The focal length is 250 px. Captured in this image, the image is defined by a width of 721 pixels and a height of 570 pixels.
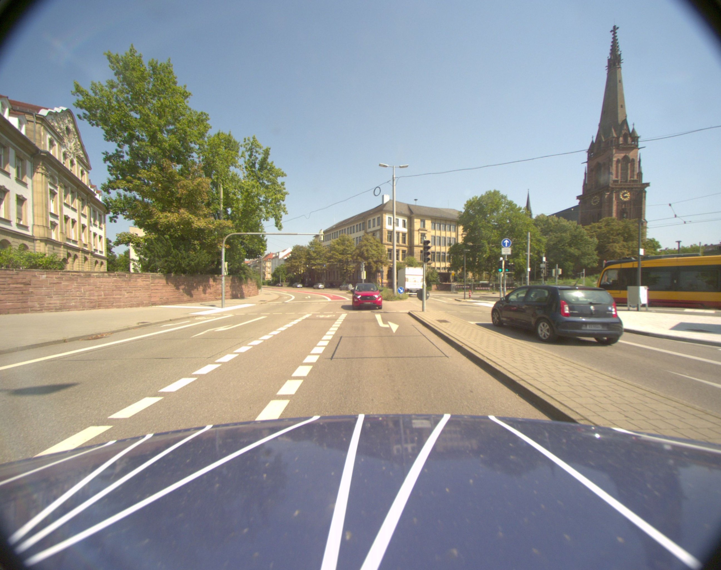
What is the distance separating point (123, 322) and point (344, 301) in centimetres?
1479

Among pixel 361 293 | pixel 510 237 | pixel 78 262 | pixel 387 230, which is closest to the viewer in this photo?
pixel 361 293

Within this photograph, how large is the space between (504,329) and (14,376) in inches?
466

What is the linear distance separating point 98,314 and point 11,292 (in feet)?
10.9

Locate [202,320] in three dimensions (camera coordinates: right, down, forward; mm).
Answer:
(-7931, 1631, 12637)

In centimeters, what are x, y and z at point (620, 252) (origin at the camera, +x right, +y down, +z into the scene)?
(6109, -846, 5981)

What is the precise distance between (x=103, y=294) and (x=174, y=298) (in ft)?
13.6

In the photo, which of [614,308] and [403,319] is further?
[403,319]

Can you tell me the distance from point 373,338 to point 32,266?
18400 mm

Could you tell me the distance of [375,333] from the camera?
856cm

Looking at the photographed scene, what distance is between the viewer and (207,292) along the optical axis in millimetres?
21920

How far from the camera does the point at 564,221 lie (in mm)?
51207

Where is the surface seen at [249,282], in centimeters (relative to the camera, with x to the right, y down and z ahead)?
(-1304, -67, 2947)

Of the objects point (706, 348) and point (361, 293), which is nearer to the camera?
point (706, 348)

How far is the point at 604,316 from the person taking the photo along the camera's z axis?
529cm

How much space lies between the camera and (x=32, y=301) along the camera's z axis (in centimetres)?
1285

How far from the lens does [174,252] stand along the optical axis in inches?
694

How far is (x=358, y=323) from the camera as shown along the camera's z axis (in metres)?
11.0

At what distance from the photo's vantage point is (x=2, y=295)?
12078 millimetres

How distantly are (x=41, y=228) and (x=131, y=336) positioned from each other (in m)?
32.5

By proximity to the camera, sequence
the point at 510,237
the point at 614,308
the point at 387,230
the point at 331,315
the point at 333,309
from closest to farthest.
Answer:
the point at 614,308 → the point at 331,315 → the point at 333,309 → the point at 510,237 → the point at 387,230

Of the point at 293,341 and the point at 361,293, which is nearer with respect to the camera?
the point at 293,341

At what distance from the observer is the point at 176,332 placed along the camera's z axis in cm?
947
